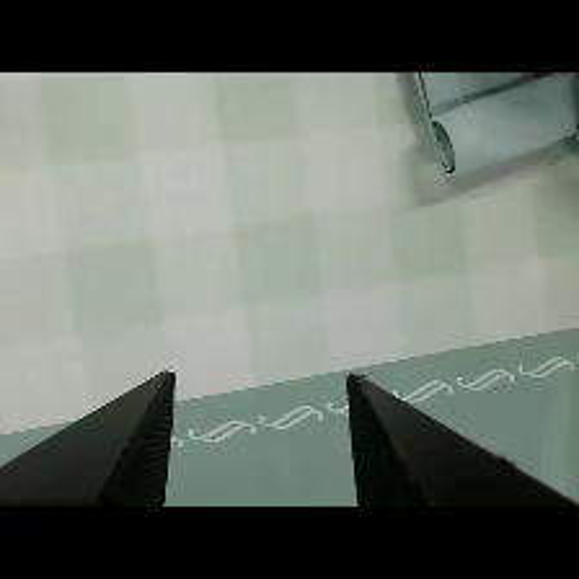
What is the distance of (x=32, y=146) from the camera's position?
0.279 m

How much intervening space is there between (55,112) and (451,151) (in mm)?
186

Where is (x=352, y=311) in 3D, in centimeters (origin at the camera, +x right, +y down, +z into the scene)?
(4.1, 0.6, 30.9)

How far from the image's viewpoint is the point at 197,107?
0.290 m

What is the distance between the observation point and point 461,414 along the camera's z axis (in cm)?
32.2

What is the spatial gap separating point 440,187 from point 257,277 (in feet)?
0.340

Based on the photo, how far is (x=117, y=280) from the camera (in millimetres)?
289

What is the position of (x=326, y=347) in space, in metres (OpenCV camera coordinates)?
(0.028, 0.024, 0.307)

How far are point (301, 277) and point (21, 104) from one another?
0.149m

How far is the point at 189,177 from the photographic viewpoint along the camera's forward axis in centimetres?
29.1

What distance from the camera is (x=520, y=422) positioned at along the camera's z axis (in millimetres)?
327

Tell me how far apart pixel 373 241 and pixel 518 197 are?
81mm

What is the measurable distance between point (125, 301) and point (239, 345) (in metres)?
0.058

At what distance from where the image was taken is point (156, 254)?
291 millimetres

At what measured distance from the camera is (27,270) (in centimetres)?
28.2

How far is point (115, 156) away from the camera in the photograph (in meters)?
0.285

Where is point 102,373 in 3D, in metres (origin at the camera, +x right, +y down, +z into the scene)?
(-0.078, 0.035, 0.290)
